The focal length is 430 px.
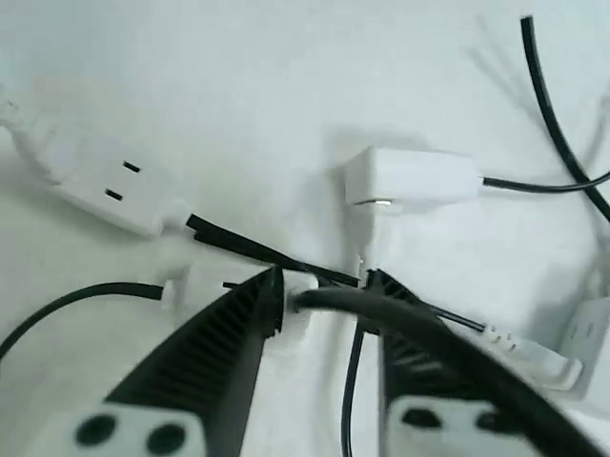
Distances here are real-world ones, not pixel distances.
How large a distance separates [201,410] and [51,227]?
0.407 feet

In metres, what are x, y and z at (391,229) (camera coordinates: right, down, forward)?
(0.032, 0.000, 0.175)

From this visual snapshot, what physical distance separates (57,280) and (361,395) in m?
0.129

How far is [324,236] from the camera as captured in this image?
189 millimetres

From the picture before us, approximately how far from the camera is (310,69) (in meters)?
0.204

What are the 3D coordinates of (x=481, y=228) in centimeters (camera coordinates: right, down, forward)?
(8.1, 0.0, 20.6)

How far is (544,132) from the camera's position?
0.733ft

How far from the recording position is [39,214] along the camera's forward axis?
0.168 meters

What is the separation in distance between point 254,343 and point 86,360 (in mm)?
88

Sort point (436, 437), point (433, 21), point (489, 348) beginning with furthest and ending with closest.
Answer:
point (433, 21) → point (489, 348) → point (436, 437)

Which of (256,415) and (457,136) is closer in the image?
(256,415)

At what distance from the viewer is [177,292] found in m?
0.172

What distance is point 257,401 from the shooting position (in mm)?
171

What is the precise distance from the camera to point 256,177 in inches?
7.41

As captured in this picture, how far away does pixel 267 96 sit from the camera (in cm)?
19.7

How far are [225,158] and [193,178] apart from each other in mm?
16

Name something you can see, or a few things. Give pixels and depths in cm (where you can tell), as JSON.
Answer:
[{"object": "white outlet socket", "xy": [112, 190], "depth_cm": 16.2}, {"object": "small white plug", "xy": [303, 287]}]

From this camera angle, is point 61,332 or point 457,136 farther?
point 457,136
